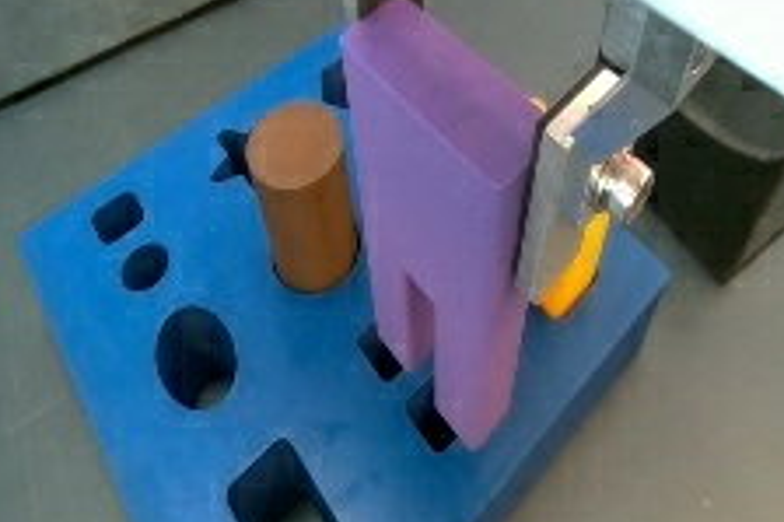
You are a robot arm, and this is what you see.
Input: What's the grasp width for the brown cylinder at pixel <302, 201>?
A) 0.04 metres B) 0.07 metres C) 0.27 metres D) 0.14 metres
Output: A
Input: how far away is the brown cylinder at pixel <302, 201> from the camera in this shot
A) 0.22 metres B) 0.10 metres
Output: A
